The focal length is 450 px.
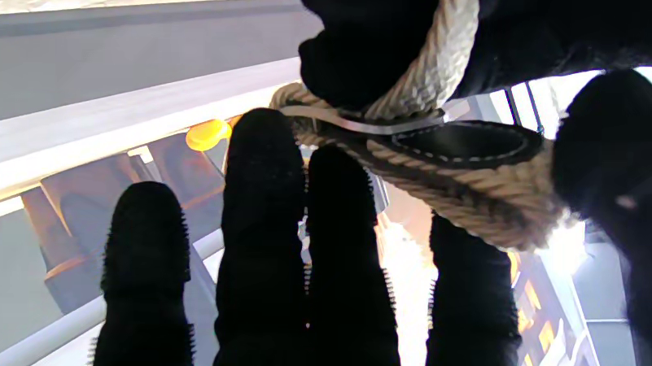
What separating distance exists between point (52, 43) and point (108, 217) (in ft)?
0.532

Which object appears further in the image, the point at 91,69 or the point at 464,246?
the point at 91,69

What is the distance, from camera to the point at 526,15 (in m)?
0.133

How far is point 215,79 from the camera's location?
20.16 inches

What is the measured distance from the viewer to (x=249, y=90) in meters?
0.541

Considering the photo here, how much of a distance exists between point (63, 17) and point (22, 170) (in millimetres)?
154

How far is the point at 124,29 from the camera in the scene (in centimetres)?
45.5

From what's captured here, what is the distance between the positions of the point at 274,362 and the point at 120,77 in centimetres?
41.5

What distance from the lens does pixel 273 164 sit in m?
0.104

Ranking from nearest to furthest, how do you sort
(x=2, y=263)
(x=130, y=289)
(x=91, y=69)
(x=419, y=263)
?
1. (x=130, y=289)
2. (x=2, y=263)
3. (x=91, y=69)
4. (x=419, y=263)

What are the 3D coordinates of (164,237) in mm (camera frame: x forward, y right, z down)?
(104, -38, 13)

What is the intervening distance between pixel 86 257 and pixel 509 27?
35.3 centimetres

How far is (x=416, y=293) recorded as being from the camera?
2.260 ft

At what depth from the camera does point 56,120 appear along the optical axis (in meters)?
0.380

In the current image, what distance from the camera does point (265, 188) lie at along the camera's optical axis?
103mm

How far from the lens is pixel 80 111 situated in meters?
0.395

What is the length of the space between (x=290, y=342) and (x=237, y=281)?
18 millimetres

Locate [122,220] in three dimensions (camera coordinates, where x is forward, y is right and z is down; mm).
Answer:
(105, -47, 9)

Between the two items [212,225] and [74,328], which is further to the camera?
[212,225]

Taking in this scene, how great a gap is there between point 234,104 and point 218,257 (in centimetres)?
18.2

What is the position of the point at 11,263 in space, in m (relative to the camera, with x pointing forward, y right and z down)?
(0.325, -0.227, 0.058)

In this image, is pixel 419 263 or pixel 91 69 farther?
pixel 419 263

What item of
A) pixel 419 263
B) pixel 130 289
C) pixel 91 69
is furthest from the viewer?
pixel 419 263
